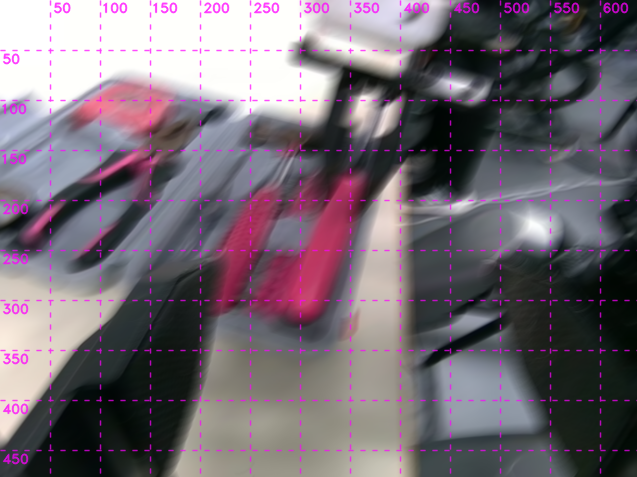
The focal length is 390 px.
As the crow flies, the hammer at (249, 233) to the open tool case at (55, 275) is eleven centimetres.
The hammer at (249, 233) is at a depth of twenty-four centimetres.
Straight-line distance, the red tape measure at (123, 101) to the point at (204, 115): six centimetres.
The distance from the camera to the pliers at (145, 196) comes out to twenty-five centimetres.
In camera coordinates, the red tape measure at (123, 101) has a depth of thirty-one centimetres.
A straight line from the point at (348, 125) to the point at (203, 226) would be eleven centimetres long.
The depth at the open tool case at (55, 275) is twenty-one centimetres.
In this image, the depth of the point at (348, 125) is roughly twenty-one centimetres.
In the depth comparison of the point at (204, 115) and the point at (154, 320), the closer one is the point at (154, 320).
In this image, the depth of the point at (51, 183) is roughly twenty-six centimetres.
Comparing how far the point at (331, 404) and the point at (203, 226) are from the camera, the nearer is the point at (331, 404).
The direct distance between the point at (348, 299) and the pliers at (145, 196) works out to fourteen centimetres.
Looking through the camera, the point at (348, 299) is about twenty-two centimetres away.
